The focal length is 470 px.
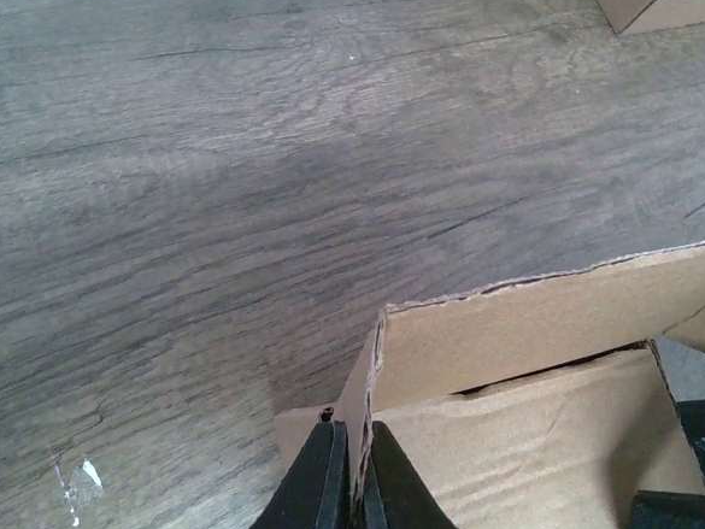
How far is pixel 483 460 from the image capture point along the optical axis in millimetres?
122

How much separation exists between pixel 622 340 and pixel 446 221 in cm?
13.7

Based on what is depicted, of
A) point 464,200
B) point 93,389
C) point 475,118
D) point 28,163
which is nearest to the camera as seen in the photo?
point 93,389

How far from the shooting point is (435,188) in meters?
0.27

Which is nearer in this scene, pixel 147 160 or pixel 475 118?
pixel 147 160

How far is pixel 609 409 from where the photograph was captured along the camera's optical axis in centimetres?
13.6

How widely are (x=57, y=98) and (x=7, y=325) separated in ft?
0.36

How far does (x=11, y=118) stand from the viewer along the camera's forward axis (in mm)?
217

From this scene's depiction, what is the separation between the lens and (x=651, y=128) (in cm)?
33.6

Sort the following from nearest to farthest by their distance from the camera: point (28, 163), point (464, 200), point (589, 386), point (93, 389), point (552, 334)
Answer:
point (552, 334) < point (589, 386) < point (93, 389) < point (28, 163) < point (464, 200)

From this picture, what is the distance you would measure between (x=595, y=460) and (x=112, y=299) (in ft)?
0.63

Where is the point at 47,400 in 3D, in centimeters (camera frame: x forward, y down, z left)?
(18.6, 5.5, 12.3)

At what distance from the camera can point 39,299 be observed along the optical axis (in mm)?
196

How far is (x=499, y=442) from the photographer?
12.5 cm

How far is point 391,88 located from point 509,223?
0.347ft

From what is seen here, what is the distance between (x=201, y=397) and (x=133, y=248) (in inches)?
2.92

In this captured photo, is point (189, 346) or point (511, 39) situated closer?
point (189, 346)

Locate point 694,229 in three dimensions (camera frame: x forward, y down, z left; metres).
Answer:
(0.316, -0.023, -0.230)

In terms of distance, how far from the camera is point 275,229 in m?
0.23

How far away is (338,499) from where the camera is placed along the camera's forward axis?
2.54 inches

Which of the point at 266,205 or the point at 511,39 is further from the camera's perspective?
the point at 511,39

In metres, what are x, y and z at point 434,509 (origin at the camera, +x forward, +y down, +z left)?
(0.059, 0.031, -0.010)
